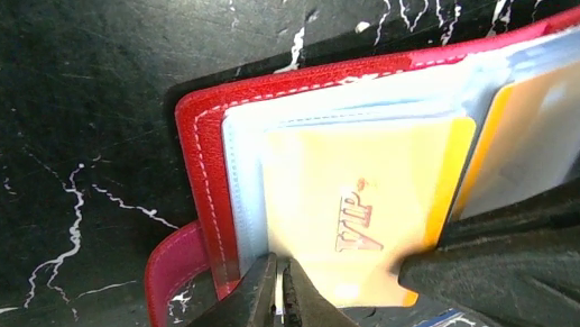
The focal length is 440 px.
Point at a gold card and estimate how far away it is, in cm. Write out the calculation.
Location: (359, 193)
Endpoints: (267, 219), (448, 210)
Apparent size = √((448 - 267)² + (219 - 210)²) = 181 px
True size ≈ 5.8 cm
Depth = focal length × true size / apparent size = 440 × 5.8 / 181 = 14.1 cm
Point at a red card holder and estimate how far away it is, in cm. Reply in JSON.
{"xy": [202, 109], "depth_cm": 9.9}
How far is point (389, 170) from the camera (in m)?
0.127
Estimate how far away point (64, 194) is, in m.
0.102
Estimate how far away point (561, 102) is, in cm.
15.1
